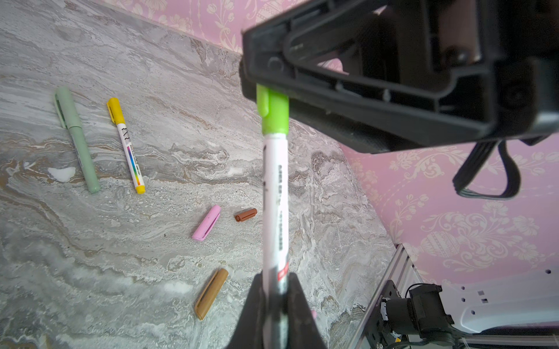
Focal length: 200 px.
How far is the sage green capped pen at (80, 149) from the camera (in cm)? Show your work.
Physical size ≈ 13.7 cm
Opposite edges: (58, 87), (95, 192)
Size in the image = sqrt((95 - 58)^2 + (192 - 87)^2) = 111 px
Distance from the camera = focal length * physical size / size in the image = 200 * 13.7 / 111 = 24.7 cm
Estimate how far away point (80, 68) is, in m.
0.28
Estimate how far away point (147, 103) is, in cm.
32.6
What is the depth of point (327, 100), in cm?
6.9
